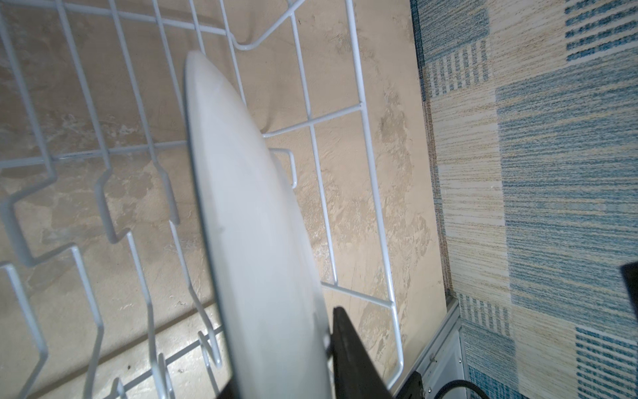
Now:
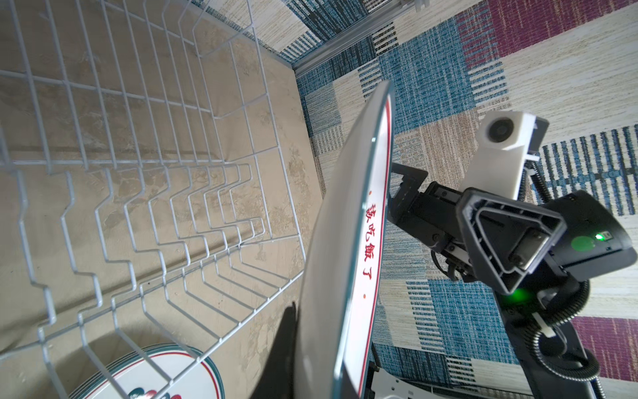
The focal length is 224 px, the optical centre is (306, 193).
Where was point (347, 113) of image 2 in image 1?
[508, 11]
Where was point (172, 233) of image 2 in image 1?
[167, 275]
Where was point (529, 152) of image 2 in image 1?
moved
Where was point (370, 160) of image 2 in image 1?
moved
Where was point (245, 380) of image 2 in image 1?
out of view
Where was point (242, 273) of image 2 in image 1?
hidden
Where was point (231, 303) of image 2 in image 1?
hidden
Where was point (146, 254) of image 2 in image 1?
[120, 321]
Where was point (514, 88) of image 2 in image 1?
out of view
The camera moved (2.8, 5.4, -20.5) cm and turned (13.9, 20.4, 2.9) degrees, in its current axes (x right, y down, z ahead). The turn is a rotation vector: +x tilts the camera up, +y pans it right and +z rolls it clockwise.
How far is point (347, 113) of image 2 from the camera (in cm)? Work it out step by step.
Match in image 1: (508, 11)
Lens distortion: small, but non-square pixels can throw off triangulation
Estimated depth ≈ 70.6 cm
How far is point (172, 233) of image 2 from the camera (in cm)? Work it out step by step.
Match in image 1: (167, 275)
Lens distortion: small
Without the rotation = (167, 275) rotated by (-13.9, -20.4, -2.9) degrees = (-21, 415)
Disparity in x = -21 − 172 = -193 px
Pixels from centre = -21 − 306 = -327 px
Depth = (focal length × move right − pixels from centre × move ahead) / disparity = (224 × 2.8 − (-327) × (-20.5)) / (-193) = (627.2 − 6703.5) / (-193) = -6076.3 / (-193) = 31.5 cm
